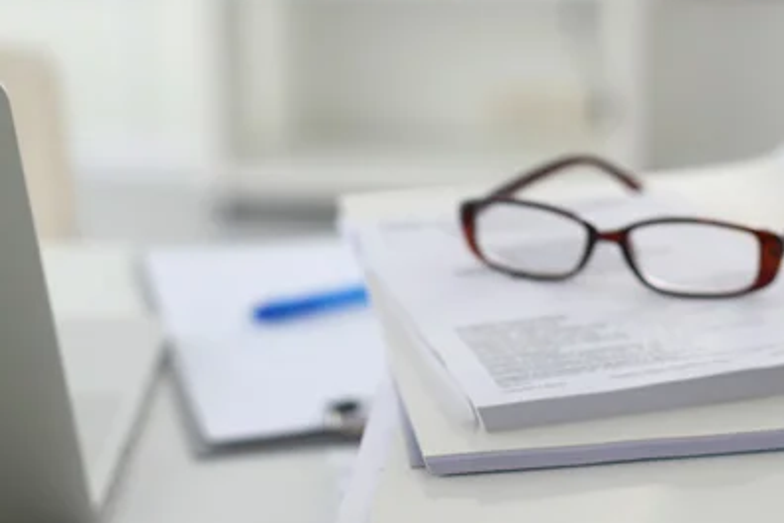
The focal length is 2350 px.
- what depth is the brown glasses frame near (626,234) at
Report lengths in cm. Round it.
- about 106 centimeters
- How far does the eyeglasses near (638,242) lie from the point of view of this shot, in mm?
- about 1102 millimeters
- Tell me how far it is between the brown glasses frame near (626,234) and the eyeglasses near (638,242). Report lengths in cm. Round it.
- about 4 centimeters
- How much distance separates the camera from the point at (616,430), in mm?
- about 917 millimeters
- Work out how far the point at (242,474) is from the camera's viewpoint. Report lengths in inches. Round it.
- about 42 inches
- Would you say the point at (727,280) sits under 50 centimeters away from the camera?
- no
